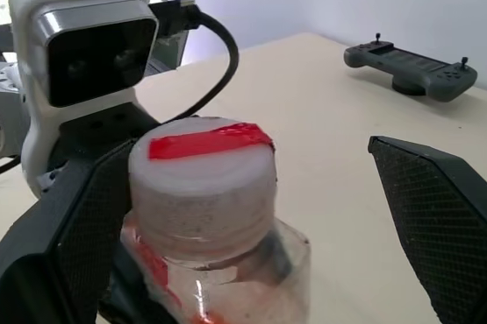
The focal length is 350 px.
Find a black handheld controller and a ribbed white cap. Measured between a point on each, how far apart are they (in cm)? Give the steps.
Black handheld controller: at (419, 76), depth ≈ 53.0 cm
Ribbed white cap: at (204, 207), depth ≈ 8.1 cm
Gap across the image ≈ 32.8 cm
Depth gap = 53.0 − 8.1 = 44.9 cm
Distance = √(gap across the image² + depth gap²) = √(32.8² + 44.9²) = 55.6 cm
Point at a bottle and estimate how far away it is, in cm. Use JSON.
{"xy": [220, 263], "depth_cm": 8.9}
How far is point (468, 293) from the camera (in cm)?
6.3
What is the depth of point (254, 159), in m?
0.09
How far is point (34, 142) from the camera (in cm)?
14.9
